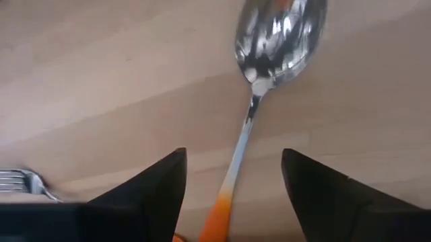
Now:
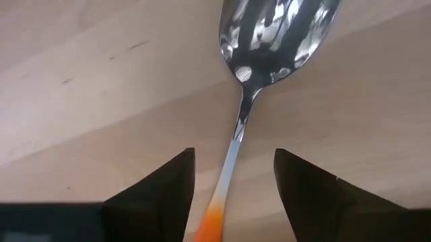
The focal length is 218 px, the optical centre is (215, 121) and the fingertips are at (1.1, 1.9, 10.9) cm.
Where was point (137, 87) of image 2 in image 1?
[176, 67]
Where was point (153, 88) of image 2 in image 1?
[188, 69]
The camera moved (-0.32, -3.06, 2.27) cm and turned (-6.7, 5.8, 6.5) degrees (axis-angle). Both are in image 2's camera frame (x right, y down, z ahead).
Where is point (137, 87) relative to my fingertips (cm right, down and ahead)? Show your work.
Match in image 1: (176, 67)
Lens distortion: small
With the camera's turn undone = (176, 67) rotated by (6.7, -5.8, -6.5) degrees = (143, 44)
Disparity in y = 44 - 87 = -43 px
Pixels from centre = 44 - 121 = -77 px
Depth = (focal length * move down - pixels from centre * move ahead) / disparity = (218 * (-3.06) - (-77) * 2.27) / (-43) = (-667.08 - (-174.79)) / (-43) = -492.29 / (-43) = 11.4 cm
Right of the camera = (x - centre x) * depth / focal length = (137 - 215) * 11.4 / 218 = -4.1 cm
Down from the camera = (y - centre y) * depth / focal length = (87 - 121) * 11.4 / 218 = -1.8 cm
Offset = (right, down, depth) - fingertips = (-4.1, -1.8, 11.4) - (1.1, 1.9, 10.9) = (-5.2, -3.7, 0.5) cm
Would closing now pinch that exact spot? no
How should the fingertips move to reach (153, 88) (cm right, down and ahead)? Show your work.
Match in image 1: (188, 69)
Lens distortion: small
With the camera's turn undone = (188, 69) rotated by (6.7, -5.8, -6.5) degrees = (156, 45)
Disparity in y = 45 - 88 = -43 px
Pixels from centre = 45 - 121 = -76 px
Depth = (focal length * move down - pixels from centre * move ahead) / disparity = (218 * (-3.06) - (-76) * 2.27) / (-43) = (-667.08 - (-172.52)) / (-43) = -494.56 / (-43) = 11.5 cm
Right of the camera = (x - centre x) * depth / focal length = (153 - 215) * 11.5 / 218 = -3.3 cm
Down from the camera = (y - centre y) * depth / focal length = (88 - 121) * 11.5 / 218 = -1.7 cm
Offset = (right, down, depth) - fingertips = (-3.3, -1.7, 11.5) - (1.1, 1.9, 10.9) = (-4.4, -3.6, 0.6) cm
Would closing now pinch that exact spot? no
